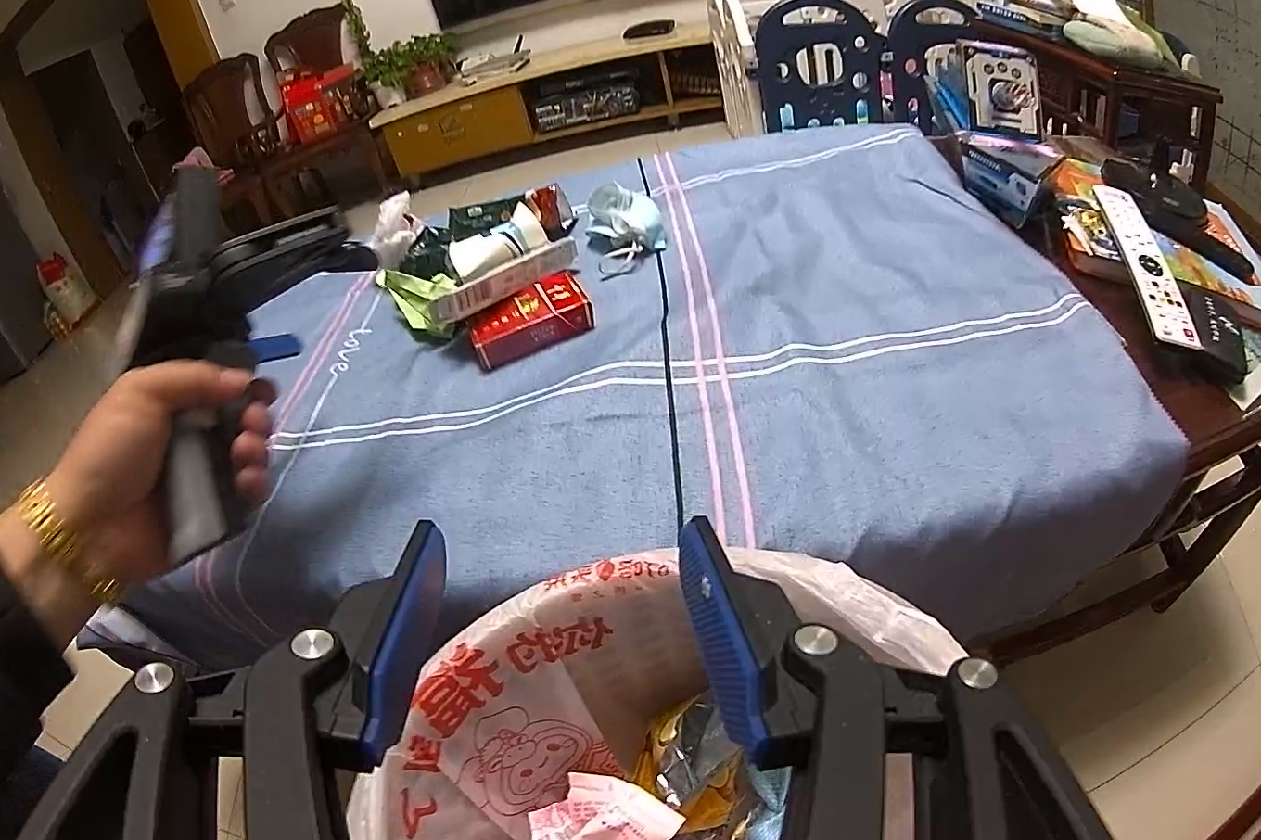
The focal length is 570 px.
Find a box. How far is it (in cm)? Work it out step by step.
Location: (547, 311)
Edge pixels: (472, 342), (586, 295)
Size in the image = √((586 - 472)² + (342 - 295)²) = 123 px
Real size ≈ 9.2 cm
Distance from the camera = focal length × real size / size in the image = 570 × 9.2 / 123 = 42.6 cm
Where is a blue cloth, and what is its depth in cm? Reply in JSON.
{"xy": [918, 408], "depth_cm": 28.6}
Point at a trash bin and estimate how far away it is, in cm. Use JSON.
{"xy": [557, 684], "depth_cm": 26.8}
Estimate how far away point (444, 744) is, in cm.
23.5
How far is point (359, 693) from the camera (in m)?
0.070
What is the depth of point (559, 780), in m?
0.281
